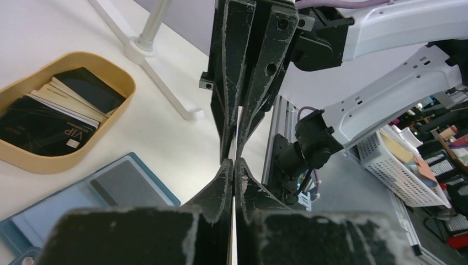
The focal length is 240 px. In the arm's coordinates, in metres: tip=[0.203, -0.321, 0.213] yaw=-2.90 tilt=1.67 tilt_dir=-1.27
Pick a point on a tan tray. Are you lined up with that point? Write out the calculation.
Tan tray: pixel (38, 164)
Going straight down, the gripper lands at: (140, 260)
Error right in the image ≈ -0.131 m
Error up in the image ≈ 0.060 m
Image right, in the arm's axes = (cos(yaw), sin(yaw)) = (cos(-2.90), sin(-2.90)) = (-0.971, -0.239)
Image up, in the arm's axes = (-sin(yaw), cos(yaw)) = (0.239, -0.971)
Move = error right × image right + error up × image up = -0.131 × (-0.971, -0.239) + 0.060 × (0.239, -0.971) = (0.142, -0.027) m
New position = tip + move = (0.203, -0.321) + (0.142, -0.027) = (0.345, -0.348) m
Distance to move = √(0.142² + (-0.027)²) = 0.145 m
Lined up (within 0.02 m)? 0.145 ≥ 0.02, so no
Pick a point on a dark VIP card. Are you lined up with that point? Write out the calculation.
Dark VIP card: pixel (38, 128)
Going straight down, the gripper lands at: (140, 260)
Error right in the image ≈ -0.154 m
Error up in the image ≈ 0.105 m
Image right, in the arm's axes = (cos(yaw), sin(yaw)) = (cos(-2.90), sin(-2.90)) = (-0.971, -0.239)
Image up, in the arm's axes = (-sin(yaw), cos(yaw)) = (0.239, -0.971)
Move = error right × image right + error up × image up = -0.154 × (-0.971, -0.239) + 0.105 × (0.239, -0.971) = (0.175, -0.065) m
New position = tip + move = (0.203, -0.321) + (0.175, -0.065) = (0.378, -0.386) m
Distance to move = √(0.175² + (-0.065)²) = 0.187 m
Lined up (within 0.02 m)? 0.187 ≥ 0.02, so no
